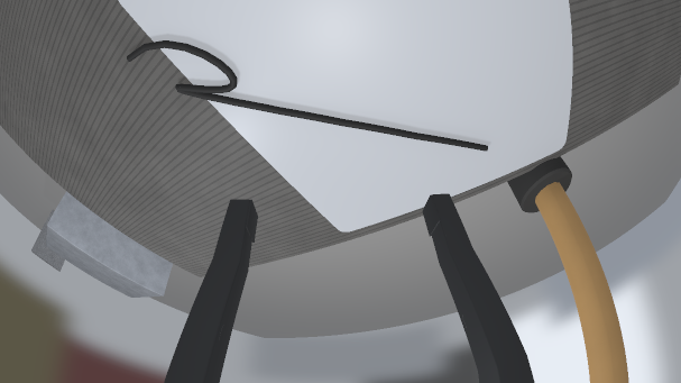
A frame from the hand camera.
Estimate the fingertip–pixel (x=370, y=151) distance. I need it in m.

It's 0.130 m.

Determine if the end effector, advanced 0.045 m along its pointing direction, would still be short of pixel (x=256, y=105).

Yes.

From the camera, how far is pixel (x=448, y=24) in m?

Approximately 0.148 m.

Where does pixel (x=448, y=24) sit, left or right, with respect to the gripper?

Looks like right.

